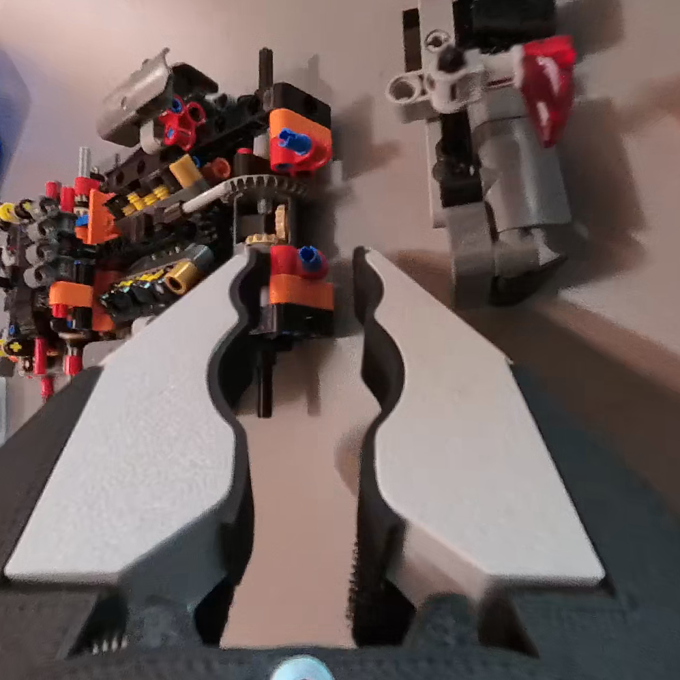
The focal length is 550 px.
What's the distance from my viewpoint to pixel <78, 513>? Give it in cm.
6.9cm
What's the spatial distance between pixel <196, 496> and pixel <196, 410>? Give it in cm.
1.6cm
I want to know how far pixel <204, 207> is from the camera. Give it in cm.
16.6cm
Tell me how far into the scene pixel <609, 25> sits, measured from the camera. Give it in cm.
12.2cm
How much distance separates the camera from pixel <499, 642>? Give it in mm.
65mm
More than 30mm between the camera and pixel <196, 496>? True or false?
true
